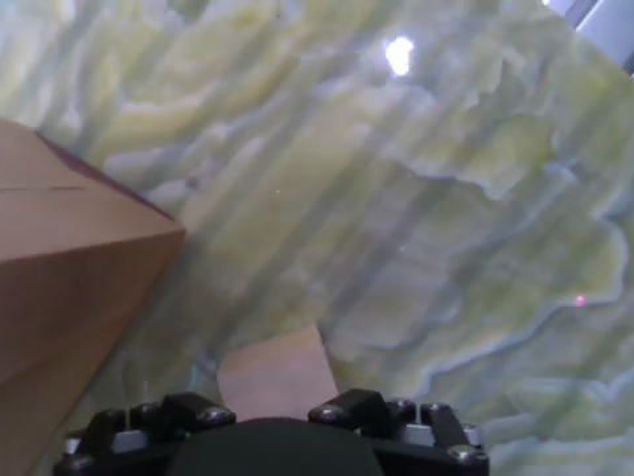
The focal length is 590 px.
Comparing point (46, 175) and point (196, 221), the more distant object is point (196, 221).
The picture puts point (141, 58) at a depth of 12 inches.
Point (587, 327) has a depth from the camera of 12 inches.
The scene depth at point (509, 283) is 12 inches.
Point (614, 321) sits 12 inches from the camera.
The z-distance from the camera to point (1, 105) is 12 inches.
